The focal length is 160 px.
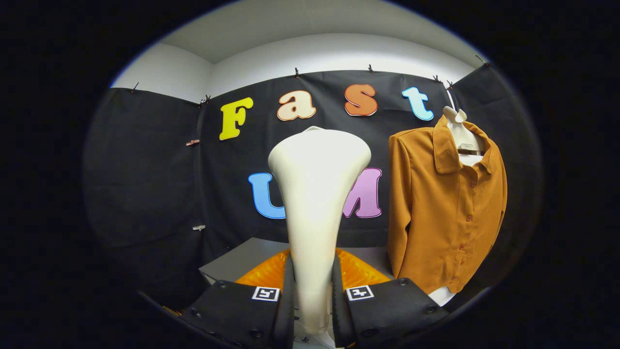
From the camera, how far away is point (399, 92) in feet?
2.395

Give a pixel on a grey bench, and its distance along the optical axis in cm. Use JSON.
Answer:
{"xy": [237, 261], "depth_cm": 42.5}

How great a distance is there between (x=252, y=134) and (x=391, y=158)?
862 millimetres

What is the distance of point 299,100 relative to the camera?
84.8 centimetres

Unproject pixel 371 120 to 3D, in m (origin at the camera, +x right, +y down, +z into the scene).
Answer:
(0.318, -0.386, 0.782)

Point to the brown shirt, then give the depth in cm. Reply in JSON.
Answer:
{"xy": [443, 214], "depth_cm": 26.7}

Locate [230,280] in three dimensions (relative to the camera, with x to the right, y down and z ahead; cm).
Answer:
(-23.1, 31.7, 31.0)

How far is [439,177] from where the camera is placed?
0.886 ft

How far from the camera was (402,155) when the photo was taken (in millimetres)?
306

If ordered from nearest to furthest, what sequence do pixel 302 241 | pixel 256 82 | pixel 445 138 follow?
pixel 302 241, pixel 445 138, pixel 256 82

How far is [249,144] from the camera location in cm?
92.6

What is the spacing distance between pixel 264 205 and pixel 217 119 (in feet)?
2.693

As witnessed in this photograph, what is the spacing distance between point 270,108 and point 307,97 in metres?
0.250

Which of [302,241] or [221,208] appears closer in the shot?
[302,241]

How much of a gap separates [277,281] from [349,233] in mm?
823

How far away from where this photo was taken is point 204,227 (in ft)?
3.460

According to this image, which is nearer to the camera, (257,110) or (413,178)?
(413,178)

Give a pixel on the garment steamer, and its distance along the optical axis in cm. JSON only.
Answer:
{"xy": [317, 194], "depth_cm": 11.7}

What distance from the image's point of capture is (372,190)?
0.794m

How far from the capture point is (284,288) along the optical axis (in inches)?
2.91
